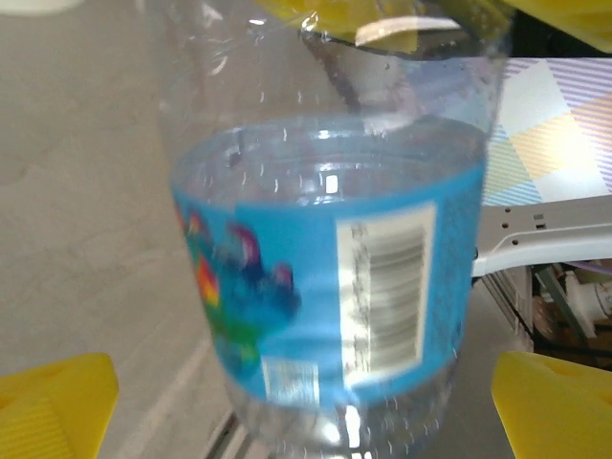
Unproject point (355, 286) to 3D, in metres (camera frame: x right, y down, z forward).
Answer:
(0.010, 0.010, 0.067)

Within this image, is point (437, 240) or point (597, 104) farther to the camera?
point (597, 104)

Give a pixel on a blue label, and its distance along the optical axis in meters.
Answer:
[288,239], 0.063 meters

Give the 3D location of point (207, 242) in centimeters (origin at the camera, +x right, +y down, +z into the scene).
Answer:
(-1.7, 0.2, 7.1)

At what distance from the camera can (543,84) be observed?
1.796 feet

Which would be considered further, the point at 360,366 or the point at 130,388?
the point at 130,388

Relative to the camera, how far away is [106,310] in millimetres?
268

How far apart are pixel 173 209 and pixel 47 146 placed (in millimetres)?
103

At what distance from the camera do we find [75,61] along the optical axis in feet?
1.011

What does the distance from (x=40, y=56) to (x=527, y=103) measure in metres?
0.621

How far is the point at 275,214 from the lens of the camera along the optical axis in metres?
0.062

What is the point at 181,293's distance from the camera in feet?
1.022

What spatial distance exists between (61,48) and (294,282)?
0.345 metres

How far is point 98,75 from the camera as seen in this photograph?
0.318 metres

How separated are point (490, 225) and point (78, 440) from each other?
37.0cm

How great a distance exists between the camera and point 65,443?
75mm

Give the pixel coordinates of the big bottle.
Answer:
[325,163]

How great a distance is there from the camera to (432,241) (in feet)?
0.226

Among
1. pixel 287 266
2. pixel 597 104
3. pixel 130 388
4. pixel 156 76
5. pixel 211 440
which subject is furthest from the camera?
pixel 597 104
